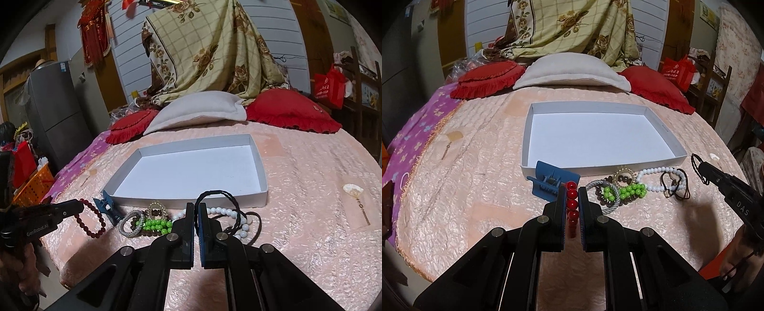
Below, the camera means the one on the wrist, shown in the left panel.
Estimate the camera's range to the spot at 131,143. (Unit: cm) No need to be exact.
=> Its depth is about 62 centimeters.
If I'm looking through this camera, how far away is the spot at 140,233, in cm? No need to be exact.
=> I'd estimate 22 centimeters.
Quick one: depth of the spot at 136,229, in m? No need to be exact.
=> Its depth is about 0.22 meters.
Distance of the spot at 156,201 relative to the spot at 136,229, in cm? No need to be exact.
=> Approximately 6 centimeters.
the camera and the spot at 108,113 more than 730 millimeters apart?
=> Yes.
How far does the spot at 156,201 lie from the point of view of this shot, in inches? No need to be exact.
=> I'd say 9 inches.
